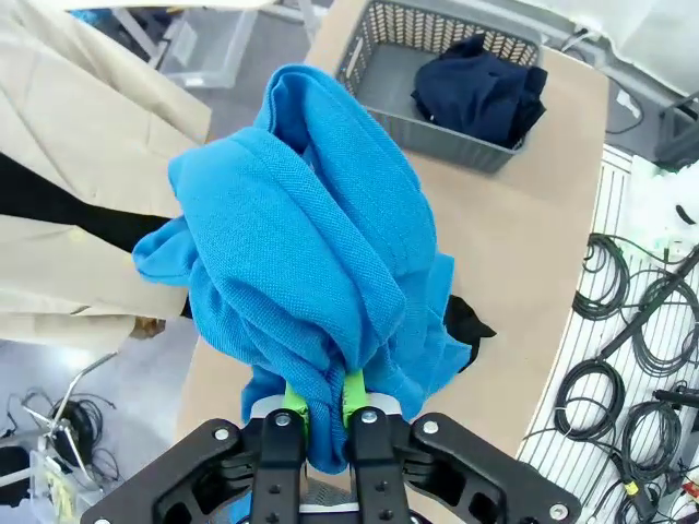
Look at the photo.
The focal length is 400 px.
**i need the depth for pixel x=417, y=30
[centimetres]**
61cm.

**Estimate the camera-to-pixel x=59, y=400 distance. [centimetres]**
166cm.

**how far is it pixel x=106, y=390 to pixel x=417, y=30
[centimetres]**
195cm.

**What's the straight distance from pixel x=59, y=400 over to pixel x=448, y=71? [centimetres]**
230cm.

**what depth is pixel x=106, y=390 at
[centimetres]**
162cm.

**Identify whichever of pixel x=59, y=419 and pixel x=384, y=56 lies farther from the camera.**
Pixel x=59, y=419.

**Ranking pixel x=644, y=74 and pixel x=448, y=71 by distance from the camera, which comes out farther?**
Pixel x=644, y=74.

